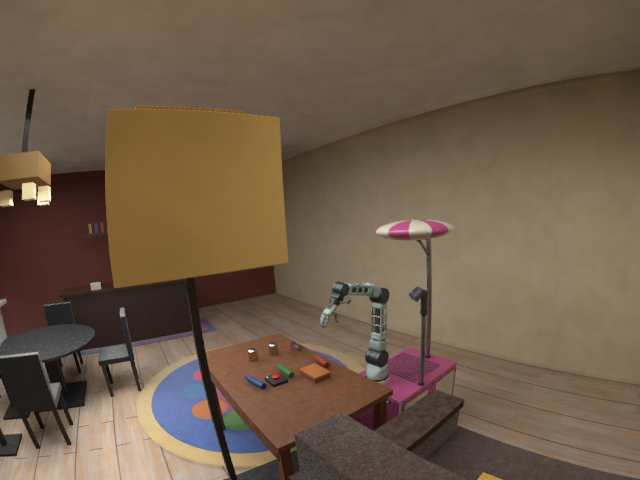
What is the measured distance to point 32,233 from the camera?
14.357 ft

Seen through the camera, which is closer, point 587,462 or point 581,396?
point 587,462

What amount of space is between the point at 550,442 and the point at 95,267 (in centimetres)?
747.1

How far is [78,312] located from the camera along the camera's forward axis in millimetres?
3872

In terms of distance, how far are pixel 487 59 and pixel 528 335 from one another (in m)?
2.975

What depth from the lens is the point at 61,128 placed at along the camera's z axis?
8.813 ft

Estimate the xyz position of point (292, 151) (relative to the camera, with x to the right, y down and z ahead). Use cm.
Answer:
(-54.9, -176.7, 604.5)

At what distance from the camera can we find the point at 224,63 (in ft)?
7.290

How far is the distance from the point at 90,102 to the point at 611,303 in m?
5.628

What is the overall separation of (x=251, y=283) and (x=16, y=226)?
5659 mm

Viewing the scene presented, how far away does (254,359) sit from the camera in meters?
2.212

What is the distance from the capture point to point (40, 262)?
14.740 feet

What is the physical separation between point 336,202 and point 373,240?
3.579ft

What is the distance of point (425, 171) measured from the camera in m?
3.979

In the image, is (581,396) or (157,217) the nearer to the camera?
(157,217)

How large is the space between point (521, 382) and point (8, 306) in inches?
339.59

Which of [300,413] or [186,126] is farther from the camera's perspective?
[300,413]

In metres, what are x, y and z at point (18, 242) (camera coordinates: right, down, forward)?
(-6.045, 0.050, 4.176)

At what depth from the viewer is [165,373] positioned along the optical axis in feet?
11.318

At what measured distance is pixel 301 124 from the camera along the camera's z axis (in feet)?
13.941

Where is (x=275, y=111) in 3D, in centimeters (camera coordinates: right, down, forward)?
(-54.8, -158.4, 359.9)

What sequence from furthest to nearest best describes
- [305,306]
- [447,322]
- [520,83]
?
[305,306] > [447,322] > [520,83]

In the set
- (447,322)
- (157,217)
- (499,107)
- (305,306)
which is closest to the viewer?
(157,217)
